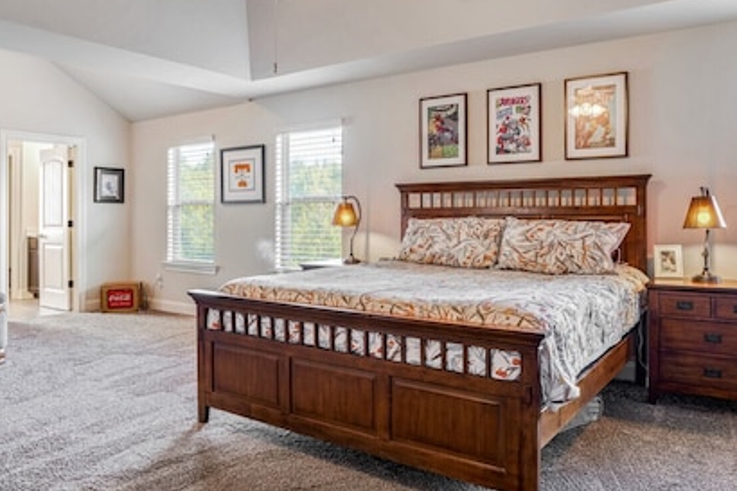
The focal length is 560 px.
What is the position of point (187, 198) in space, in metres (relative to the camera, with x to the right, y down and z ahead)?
(-2.33, -0.62, 7.52)

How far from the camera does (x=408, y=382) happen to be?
2.55 metres

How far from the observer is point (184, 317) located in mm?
7243

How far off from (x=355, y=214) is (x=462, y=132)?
1.29m

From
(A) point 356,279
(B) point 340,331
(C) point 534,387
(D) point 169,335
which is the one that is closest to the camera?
(C) point 534,387

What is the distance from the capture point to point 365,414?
8.88ft

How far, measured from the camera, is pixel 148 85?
22.6 ft

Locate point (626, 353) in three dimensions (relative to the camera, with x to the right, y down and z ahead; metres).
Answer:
(1.67, 0.69, 3.57)

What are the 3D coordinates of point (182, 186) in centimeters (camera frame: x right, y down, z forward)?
(-242, -79, 757)

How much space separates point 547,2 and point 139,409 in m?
3.76

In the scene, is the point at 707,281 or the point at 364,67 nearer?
the point at 707,281

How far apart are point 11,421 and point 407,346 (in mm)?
2673

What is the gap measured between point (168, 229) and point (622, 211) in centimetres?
584

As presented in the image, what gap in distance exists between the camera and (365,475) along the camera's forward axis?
2.75 m

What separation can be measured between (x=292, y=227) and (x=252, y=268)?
0.78m

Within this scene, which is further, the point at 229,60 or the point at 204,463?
the point at 229,60

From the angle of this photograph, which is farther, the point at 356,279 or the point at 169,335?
the point at 169,335

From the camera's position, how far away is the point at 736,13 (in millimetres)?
3453

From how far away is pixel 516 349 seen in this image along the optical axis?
220 centimetres

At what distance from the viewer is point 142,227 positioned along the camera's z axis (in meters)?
8.08

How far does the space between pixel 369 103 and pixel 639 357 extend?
3275mm

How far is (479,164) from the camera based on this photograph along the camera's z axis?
15.8ft

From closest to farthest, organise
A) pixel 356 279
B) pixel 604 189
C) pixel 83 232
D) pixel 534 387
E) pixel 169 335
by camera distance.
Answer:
pixel 534 387, pixel 356 279, pixel 604 189, pixel 169 335, pixel 83 232
